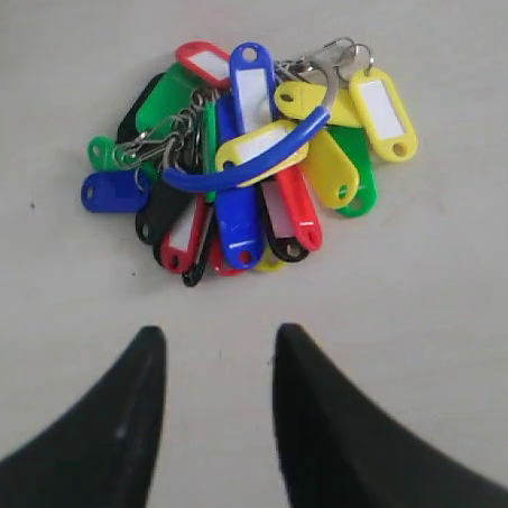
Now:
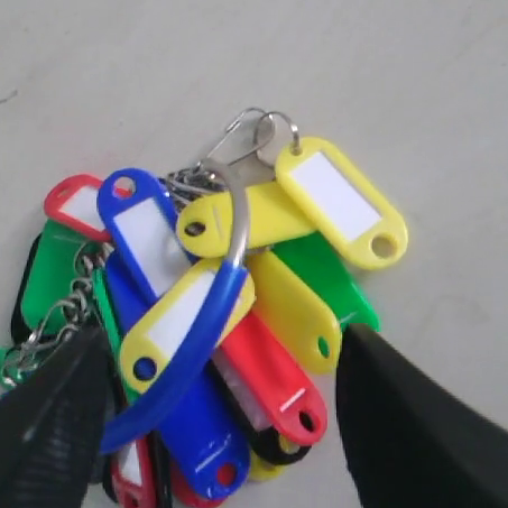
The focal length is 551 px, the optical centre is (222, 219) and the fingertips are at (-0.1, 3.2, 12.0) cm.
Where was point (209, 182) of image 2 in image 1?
[300, 75]
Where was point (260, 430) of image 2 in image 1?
[277, 237]
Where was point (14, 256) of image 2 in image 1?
[131, 84]
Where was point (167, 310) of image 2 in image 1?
[251, 139]
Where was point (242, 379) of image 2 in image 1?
[280, 200]
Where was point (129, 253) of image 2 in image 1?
[238, 98]
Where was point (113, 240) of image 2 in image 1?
[231, 86]
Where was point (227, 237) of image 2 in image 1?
[306, 108]
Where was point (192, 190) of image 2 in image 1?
[288, 75]
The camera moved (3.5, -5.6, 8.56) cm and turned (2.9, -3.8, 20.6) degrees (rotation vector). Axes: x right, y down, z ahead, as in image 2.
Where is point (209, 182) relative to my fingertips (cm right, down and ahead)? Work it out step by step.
Match in image 1: (300, 75)
Lens distortion: small
With the camera's turn undone = (300, 75) rotated by (-2.9, 3.8, -20.6) degrees = (285, 78)
Parallax in y = 78 - 182 = -104 px
Pixels from centre = 78 - 219 = -141 px
Depth = (focal length * move down - pixels from centre * move ahead) / parallax = (551 * (-5.6) - (-141) * 8.56) / (-104) = (-3085.6 - (-1206.96)) / (-104) = -1878.64 / (-104) = 18.1 cm
Right of the camera = (x - centre x) * depth / focal length = (209 - 222) * 18.1 / 551 = -0.4 cm
Down from the camera = (y - centre y) * depth / focal length = (182 - 219) * 18.1 / 551 = -1.2 cm
From the fingertips = (right, down, depth) - fingertips = (-0.4, -1.2, 18.1) - (-0.1, 3.2, 12.0) = (-0.3, -4.4, 6.1) cm
Between the fingers? no
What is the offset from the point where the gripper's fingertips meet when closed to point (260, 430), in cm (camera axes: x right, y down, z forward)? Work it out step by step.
Match in image 1: (277, 237)
Lens distortion: small
With the camera's turn undone = (277, 237) rotated by (-2.9, 3.8, -20.6) degrees = (321, 237)
Parallax in y = 237 - 430 = -193 px
Pixels from centre = 237 - 219 = 18 px
Depth = (focal length * move down - pixels from centre * move ahead) / parallax = (551 * (-5.6) - 18 * 8.56) / (-193) = (-3085.6 - 154.08) / (-193) = -3239.68 / (-193) = 16.8 cm
Right of the camera = (x - centre x) * depth / focal length = (260 - 222) * 16.8 / 551 = 1.2 cm
Down from the camera = (y - centre y) * depth / focal length = (430 - 219) * 16.8 / 551 = 6.4 cm
From the fingertips = (right, down, depth) - fingertips = (1.2, 6.4, 16.8) - (-0.1, 3.2, 12.0) = (1.3, 3.2, 4.8) cm
Between the fingers? no
